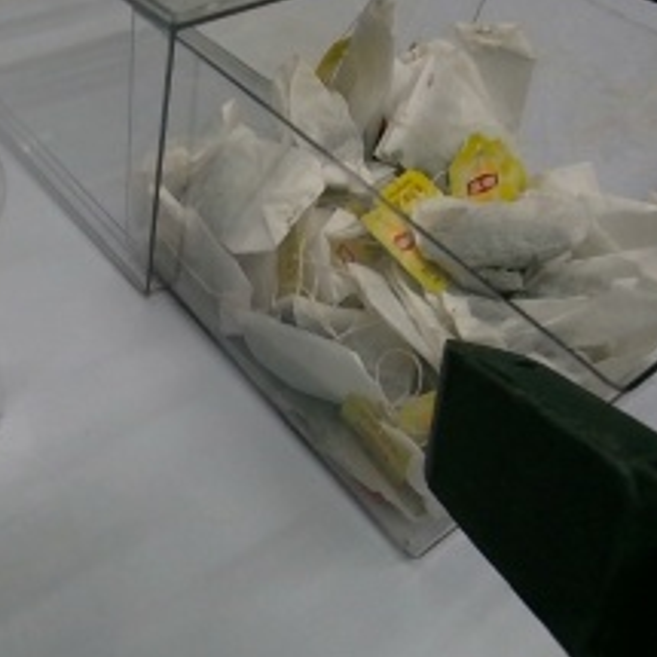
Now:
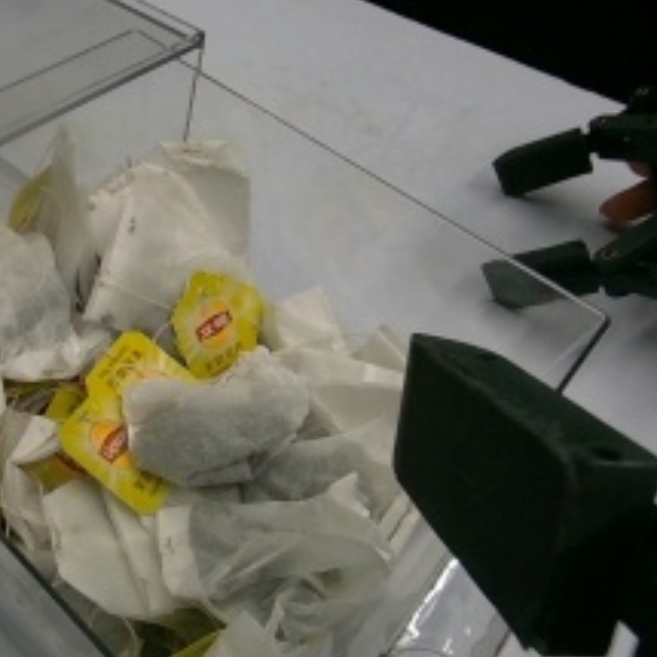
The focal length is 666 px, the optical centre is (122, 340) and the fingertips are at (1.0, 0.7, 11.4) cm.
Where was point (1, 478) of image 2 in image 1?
[313, 244]
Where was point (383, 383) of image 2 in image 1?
out of view
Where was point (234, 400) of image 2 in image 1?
[522, 212]
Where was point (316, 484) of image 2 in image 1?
[590, 291]
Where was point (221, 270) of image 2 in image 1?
[496, 137]
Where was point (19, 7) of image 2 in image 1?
out of view
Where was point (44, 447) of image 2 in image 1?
[349, 229]
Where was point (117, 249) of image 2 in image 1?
[415, 97]
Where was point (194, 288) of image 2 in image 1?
[472, 146]
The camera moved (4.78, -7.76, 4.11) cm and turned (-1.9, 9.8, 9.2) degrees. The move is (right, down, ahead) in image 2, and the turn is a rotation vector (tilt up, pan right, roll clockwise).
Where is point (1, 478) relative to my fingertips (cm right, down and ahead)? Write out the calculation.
Same point in image 1: (313, 244)
Lens distortion: small
With the camera's turn undone = (313, 244) rotated by (1.9, -9.8, -9.2) degrees = (177, 205)
Parallax in y = 205 − 478 = -273 px
Pixels from centre = 205 − 340 = -135 px
Depth = (focal length × move down − pixels from centre × move ahead) / parallax = (666 × (-7.76) − (-135) × 4.11) / (-273) = (-5168.16 − (-554.85)) / (-273) = -4613.31 / (-273) = 16.9 cm
Right of the camera = (x − centre x) × depth / focal length = (1 − 122) × 16.9 / 666 = -3.1 cm
Down from the camera = (y − centre y) × depth / focal length = (478 − 340) × 16.9 / 666 = 3.5 cm
Offset = (right, down, depth) − fingertips = (-3.1, 3.5, 16.9) − (1.0, 0.7, 11.4) = (-4.1, 2.8, 5.5) cm
Is that point where the fingertips would close? no
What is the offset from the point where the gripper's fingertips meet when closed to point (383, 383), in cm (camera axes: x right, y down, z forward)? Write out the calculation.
Same point in image 1: out of view, so can't triangulate
Depth by eye ≈ 17.6 cm
Right of the camera = (x − centre x) × depth / focal length = (383 − 122) × 17.6 / 666 = 6.9 cm
Down from the camera = (y − centre y) × depth / focal length = (383 − 340) × 17.6 / 666 = 1.1 cm
Offset = (right, down, depth) − fingertips = (6.9, 1.1, 17.6) − (1.0, 0.7, 11.4) = (5.9, 0.4, 6.2) cm
Is that point where the fingertips would close? no
